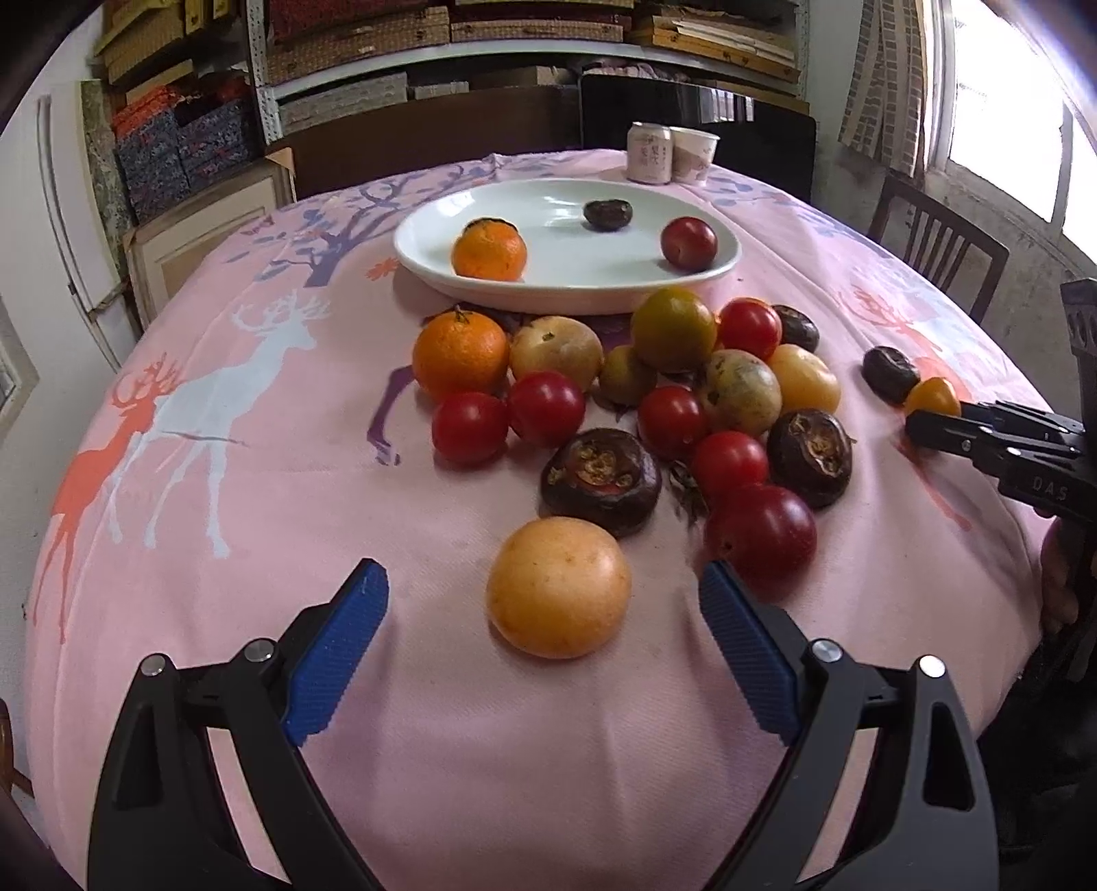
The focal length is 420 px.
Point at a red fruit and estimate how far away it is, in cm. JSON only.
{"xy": [546, 404], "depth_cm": 15.3}
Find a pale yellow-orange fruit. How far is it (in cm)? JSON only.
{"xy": [561, 576], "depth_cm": 10.9}
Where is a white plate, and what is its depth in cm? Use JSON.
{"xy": [581, 270], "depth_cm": 27.8}
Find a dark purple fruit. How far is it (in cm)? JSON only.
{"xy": [809, 449], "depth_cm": 14.5}
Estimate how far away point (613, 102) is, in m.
2.228
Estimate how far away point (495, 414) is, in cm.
16.1
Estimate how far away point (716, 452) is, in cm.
14.2
